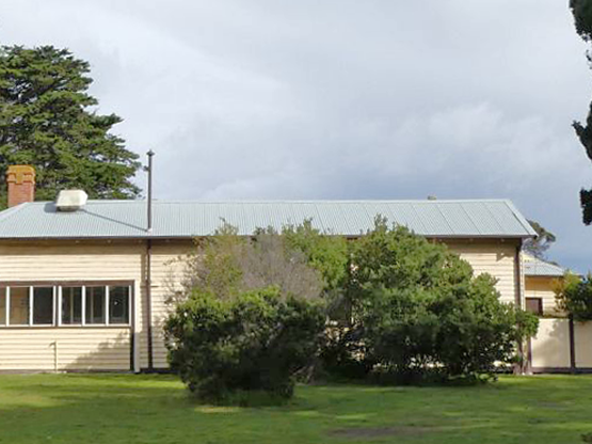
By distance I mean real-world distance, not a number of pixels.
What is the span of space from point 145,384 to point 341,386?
14.9 ft

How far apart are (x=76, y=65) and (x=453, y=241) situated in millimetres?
23649

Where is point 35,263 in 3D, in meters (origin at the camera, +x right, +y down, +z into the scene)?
(-7.27, 1.15, 27.44)

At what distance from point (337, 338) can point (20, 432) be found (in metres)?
12.5

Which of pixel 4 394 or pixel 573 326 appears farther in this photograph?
pixel 573 326

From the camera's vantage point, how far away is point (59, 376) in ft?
85.7

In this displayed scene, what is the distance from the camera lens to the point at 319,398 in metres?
19.0

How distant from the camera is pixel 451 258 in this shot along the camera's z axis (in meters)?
25.4

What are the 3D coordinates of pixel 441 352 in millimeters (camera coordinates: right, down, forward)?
(3276, 2982, 23186)

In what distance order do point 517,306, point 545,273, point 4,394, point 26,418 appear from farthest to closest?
point 545,273, point 517,306, point 4,394, point 26,418

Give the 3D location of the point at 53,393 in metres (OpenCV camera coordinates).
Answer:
(-5.01, 3.55, 20.34)

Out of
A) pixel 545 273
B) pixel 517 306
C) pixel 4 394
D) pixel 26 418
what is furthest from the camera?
pixel 545 273

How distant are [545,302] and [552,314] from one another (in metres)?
1.81

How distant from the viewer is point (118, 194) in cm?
4447

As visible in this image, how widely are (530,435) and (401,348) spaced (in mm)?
10233

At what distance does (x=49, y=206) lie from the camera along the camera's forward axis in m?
30.0

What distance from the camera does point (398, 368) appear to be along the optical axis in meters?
23.6

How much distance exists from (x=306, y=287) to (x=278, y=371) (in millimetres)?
4746

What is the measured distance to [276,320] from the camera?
17845 mm

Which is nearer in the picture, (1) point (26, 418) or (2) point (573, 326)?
(1) point (26, 418)

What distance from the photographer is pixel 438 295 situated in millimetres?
23330

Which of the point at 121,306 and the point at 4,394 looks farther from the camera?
the point at 121,306

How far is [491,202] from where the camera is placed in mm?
30677
